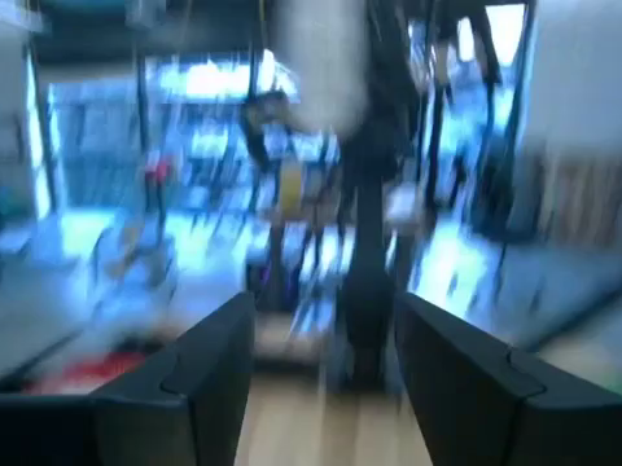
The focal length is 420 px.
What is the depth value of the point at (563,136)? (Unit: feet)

Roughly 10.4 feet

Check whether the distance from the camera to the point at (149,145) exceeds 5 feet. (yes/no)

Yes

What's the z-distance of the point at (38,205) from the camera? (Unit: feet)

Roughly 12.9 feet

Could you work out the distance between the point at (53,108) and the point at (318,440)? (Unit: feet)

Roughly 15.0 feet

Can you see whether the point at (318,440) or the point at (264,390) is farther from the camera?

The point at (264,390)

